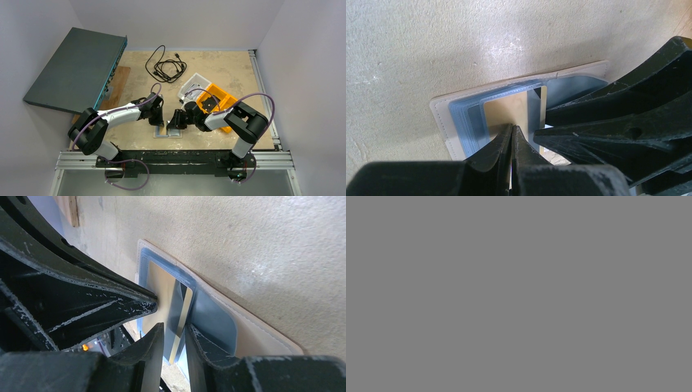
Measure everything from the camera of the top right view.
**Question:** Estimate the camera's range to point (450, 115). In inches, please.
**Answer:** Around 5.3 inches

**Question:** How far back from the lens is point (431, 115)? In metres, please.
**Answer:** Around 0.130 metres

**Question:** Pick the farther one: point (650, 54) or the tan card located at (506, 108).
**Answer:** Point (650, 54)

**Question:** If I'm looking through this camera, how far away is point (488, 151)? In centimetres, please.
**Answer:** Around 8.6 centimetres

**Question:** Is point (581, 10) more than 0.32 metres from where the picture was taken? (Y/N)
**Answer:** N

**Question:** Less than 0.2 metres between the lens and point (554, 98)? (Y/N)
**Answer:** Y

